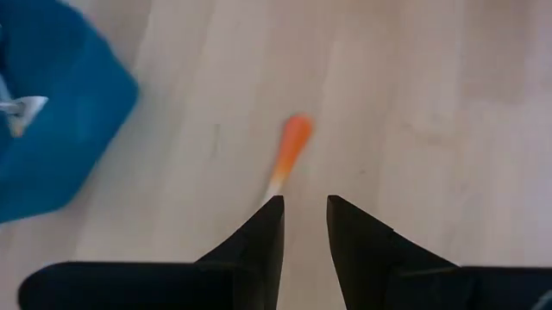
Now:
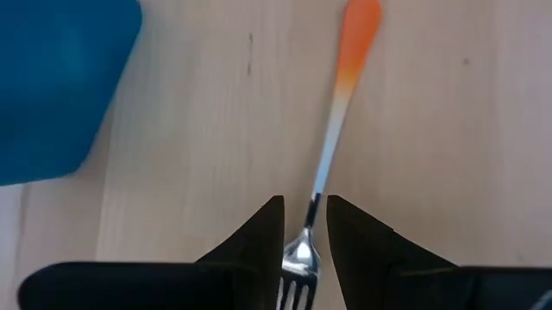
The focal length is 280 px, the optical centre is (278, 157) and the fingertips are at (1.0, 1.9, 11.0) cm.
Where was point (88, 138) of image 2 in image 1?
[78, 182]
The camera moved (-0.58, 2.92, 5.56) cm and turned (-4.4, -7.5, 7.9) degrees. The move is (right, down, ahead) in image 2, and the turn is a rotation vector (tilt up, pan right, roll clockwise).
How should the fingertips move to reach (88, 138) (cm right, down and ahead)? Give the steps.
Match in image 1: (78, 182)
Lens distortion: small
Corrected for the turn = (78, 182) rotated by (4.4, 7.5, -7.9) degrees = (133, 182)
Shift in x = 133 - 88 = 45 px
Pixels from centre = 133 - 278 = -145 px
Depth = (focal length * move right - pixels from centre * move ahead) / shift = (280 * (-0.58) - (-145) * 5.56) / 45 = (-162.4 - (-806.2)) / 45 = 643.8 / 45 = 14.3 cm
Right of the camera = (x - centre x) * depth / focal length = (88 - 278) * 14.3 / 280 = -9.7 cm
Down from the camera = (y - centre y) * depth / focal length = (138 - 157) * 14.3 / 280 = -1.0 cm
Offset = (right, down, depth) - fingertips = (-9.7, -1.0, 14.3) - (1.0, 1.9, 11.0) = (-10.7, -2.9, 3.3) cm
Between the fingers? no
